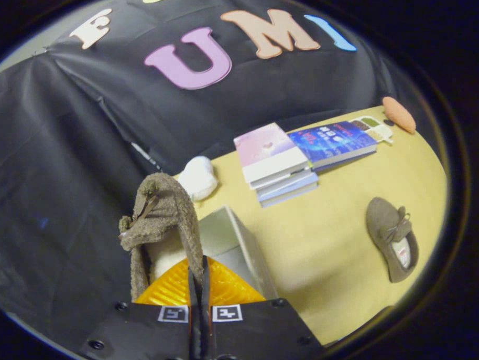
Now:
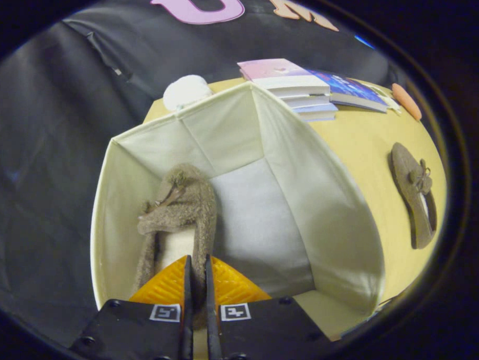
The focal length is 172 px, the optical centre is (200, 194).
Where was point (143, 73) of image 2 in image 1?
[158, 147]
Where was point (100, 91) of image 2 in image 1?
[125, 169]
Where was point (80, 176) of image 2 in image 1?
[118, 245]
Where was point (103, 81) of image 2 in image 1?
[125, 159]
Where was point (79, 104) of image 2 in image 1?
[109, 182]
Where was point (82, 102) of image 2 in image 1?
[110, 180]
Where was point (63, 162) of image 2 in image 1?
[103, 234]
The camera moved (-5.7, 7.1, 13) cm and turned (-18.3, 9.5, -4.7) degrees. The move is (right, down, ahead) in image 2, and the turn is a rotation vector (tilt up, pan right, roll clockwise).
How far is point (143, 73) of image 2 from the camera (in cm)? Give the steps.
Same point in image 1: (158, 147)
Lens distortion: too large to triangulate
Estimated depth ≈ 52.7 cm
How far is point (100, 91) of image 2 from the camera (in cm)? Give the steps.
Same point in image 1: (125, 169)
Lens distortion: too large to triangulate
Estimated depth ≈ 44.9 cm
